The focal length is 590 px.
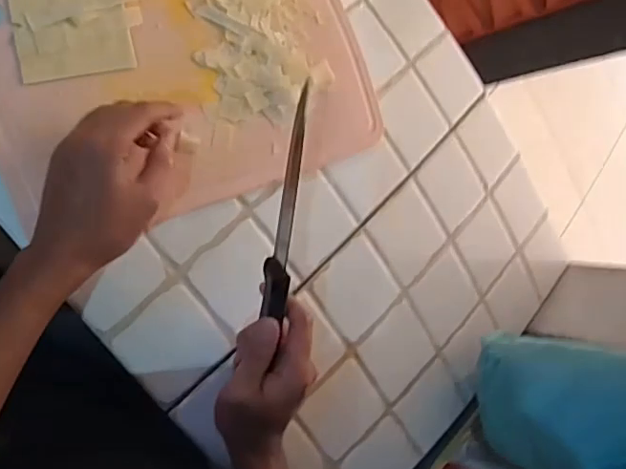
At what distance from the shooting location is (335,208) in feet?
1.808

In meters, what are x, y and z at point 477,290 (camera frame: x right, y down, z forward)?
(0.190, 0.058, 0.649)

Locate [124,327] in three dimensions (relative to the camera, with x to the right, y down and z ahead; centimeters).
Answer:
(-15.3, 7.6, 45.8)

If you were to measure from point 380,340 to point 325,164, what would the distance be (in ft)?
0.588

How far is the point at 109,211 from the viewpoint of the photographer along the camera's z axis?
1.224ft

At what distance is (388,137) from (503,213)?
0.615 feet

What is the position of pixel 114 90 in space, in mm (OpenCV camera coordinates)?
(-154, -119, 446)

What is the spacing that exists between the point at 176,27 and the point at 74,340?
28.5cm

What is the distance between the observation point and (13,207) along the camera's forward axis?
41.0 centimetres

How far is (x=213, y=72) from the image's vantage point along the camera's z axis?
48.8 centimetres

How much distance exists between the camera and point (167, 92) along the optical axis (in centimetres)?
46.8

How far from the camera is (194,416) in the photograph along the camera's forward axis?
47.7 centimetres

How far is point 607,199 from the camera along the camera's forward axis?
2.272 metres

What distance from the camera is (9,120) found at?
405 millimetres

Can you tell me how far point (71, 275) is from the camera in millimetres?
364
